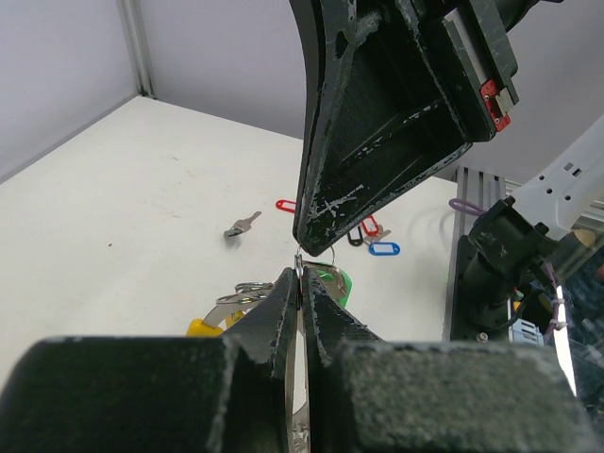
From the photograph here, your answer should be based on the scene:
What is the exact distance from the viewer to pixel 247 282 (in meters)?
0.497

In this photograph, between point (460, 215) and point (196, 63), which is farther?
point (196, 63)

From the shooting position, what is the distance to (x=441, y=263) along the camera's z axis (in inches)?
21.72

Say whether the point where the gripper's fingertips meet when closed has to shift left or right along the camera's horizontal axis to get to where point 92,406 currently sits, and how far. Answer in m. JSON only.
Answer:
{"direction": "left", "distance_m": 0.018}

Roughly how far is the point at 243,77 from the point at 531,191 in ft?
1.929

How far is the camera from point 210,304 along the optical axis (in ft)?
1.536

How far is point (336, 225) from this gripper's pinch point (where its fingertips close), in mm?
25

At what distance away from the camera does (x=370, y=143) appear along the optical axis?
0.491 ft

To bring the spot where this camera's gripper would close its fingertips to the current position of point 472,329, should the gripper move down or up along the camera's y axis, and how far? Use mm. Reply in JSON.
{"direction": "down", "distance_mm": 110}

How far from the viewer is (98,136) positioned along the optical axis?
69.6 cm

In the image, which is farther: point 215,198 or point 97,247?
point 215,198

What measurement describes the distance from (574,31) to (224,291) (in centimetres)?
63.1

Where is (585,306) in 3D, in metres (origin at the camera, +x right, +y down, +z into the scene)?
(0.404, 0.109, 0.522)

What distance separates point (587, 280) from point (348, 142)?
23.45 inches

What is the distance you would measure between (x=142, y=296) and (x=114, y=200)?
19.8cm

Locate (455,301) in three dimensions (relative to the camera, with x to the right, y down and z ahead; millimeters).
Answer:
(207, 96, 498)

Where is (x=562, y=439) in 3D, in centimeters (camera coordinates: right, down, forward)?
(2.1, 1.7, 2.9)

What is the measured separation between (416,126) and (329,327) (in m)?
0.101

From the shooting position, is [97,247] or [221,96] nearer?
[97,247]

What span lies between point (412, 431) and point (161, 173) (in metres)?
0.668

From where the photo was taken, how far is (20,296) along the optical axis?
1.482ft

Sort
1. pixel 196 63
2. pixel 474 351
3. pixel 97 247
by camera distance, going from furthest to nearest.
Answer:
1. pixel 196 63
2. pixel 97 247
3. pixel 474 351

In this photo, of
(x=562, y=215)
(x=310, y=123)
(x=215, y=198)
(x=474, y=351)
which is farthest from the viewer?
(x=215, y=198)

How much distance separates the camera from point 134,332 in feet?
1.420

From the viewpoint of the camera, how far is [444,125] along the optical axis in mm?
149

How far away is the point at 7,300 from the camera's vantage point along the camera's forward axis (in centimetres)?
44.6

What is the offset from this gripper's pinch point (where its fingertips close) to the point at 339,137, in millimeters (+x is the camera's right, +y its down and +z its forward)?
(14, -55, -4)
